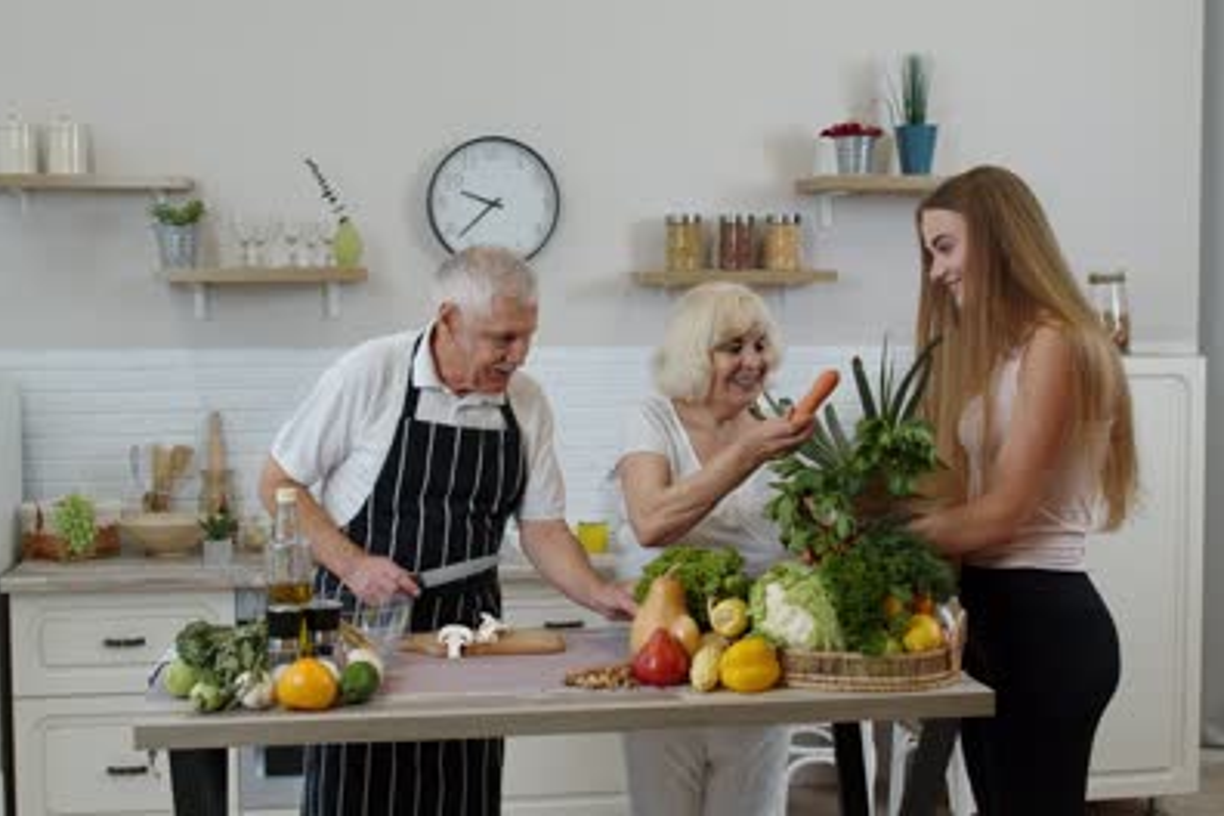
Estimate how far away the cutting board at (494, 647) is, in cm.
291.8
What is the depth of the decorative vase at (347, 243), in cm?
499.6
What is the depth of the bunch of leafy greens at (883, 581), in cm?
263.9
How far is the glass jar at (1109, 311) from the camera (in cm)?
525.0
